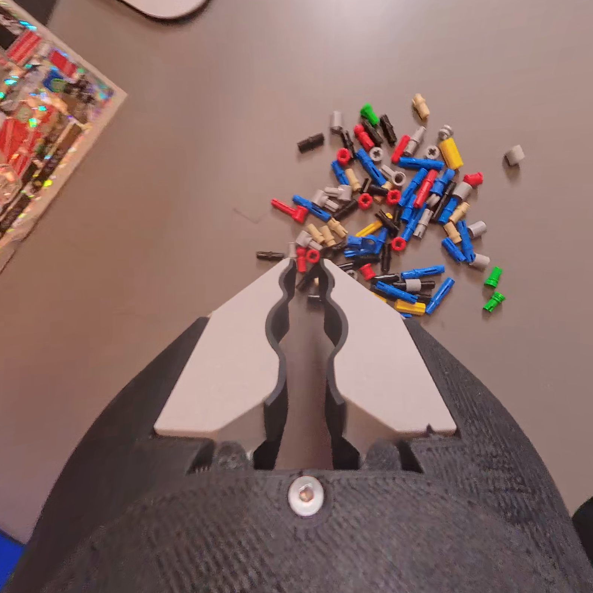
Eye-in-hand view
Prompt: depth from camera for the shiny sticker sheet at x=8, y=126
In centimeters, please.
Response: Approximately 19 cm

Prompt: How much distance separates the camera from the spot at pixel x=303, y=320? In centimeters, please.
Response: Approximately 18 cm

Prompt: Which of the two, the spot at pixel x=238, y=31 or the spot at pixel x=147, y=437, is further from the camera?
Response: The spot at pixel x=238, y=31

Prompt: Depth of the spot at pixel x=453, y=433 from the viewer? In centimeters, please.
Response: Approximately 6 cm

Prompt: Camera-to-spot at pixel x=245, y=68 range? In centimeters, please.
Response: Approximately 17 cm

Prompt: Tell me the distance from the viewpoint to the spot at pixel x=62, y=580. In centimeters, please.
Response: Approximately 4 cm

